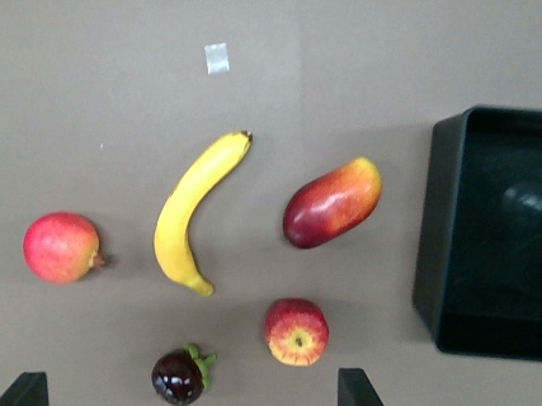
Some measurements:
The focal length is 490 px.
What's the range from the camera to the mangosteen @ (180,377)? Give it in cm.
53 centimetres.
Calculate the distance from point (121,254) to point (220,261). Give it in cm.
12 centimetres.
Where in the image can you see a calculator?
No calculator in view.
Locate the banana with one point.
(174,222)
